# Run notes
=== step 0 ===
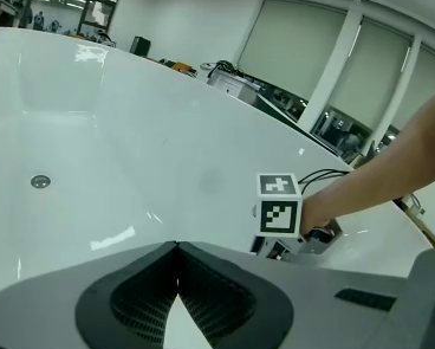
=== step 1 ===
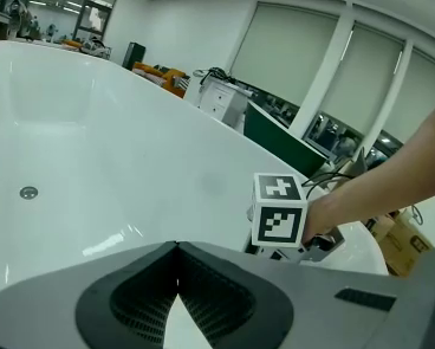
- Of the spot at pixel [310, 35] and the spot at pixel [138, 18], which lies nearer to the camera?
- the spot at pixel [310, 35]
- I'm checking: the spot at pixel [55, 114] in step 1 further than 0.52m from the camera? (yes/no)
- yes
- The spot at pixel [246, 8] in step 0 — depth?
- 2.62m
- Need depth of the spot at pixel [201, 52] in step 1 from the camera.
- 3.24m
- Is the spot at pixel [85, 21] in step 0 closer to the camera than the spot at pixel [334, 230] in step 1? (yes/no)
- no
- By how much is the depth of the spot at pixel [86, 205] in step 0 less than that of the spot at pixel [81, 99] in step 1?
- 0.35m
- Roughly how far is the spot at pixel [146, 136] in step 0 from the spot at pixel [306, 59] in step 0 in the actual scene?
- 2.98m
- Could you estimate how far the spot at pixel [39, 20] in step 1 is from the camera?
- 2.09m
